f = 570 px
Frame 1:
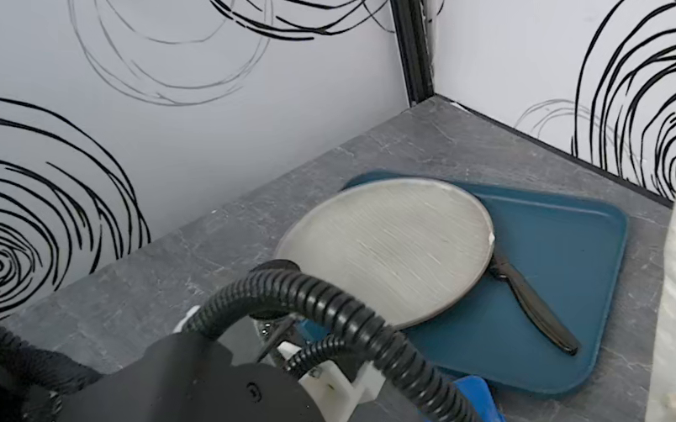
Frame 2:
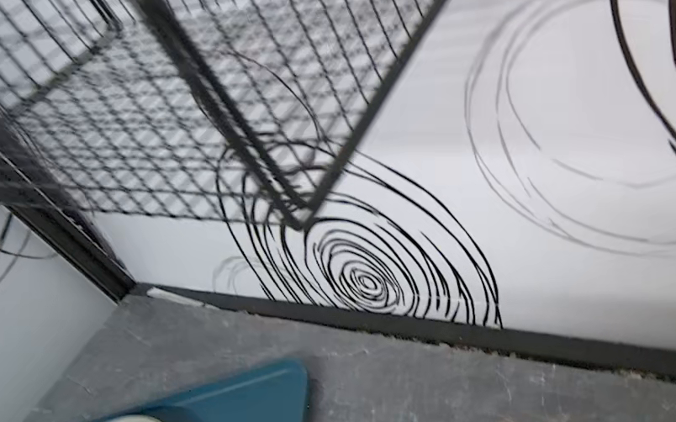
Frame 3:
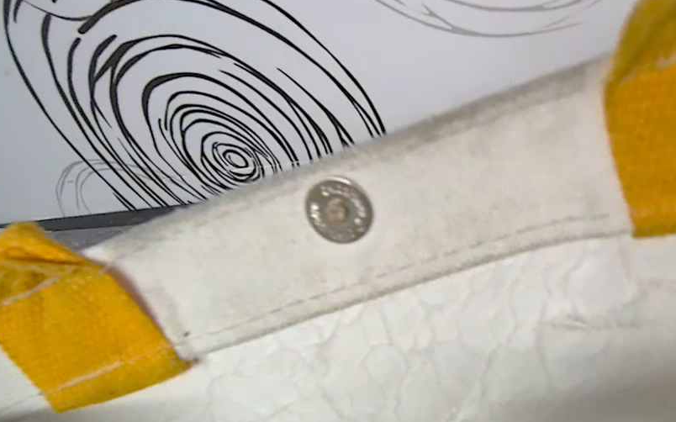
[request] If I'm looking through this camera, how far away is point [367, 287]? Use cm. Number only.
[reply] 12.0
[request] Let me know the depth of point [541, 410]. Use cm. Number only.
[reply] 12.1
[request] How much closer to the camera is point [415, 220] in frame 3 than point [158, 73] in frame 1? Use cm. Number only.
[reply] 57.2
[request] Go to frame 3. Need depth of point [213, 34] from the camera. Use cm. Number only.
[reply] 42.4
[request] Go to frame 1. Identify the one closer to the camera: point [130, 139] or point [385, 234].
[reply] point [385, 234]
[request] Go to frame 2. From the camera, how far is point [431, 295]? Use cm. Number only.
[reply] 53.7
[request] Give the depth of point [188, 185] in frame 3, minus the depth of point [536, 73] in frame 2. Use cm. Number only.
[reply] 24.6
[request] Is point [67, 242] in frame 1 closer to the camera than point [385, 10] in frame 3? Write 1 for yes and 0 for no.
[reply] 0
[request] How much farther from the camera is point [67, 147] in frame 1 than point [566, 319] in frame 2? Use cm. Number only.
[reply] 21.6
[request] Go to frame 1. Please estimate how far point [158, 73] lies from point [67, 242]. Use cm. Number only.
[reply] 19.8
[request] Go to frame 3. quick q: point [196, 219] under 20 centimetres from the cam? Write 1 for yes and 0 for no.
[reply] 1
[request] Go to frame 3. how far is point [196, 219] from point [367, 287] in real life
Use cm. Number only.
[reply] 3.8
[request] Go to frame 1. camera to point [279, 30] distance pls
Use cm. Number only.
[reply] 72.8
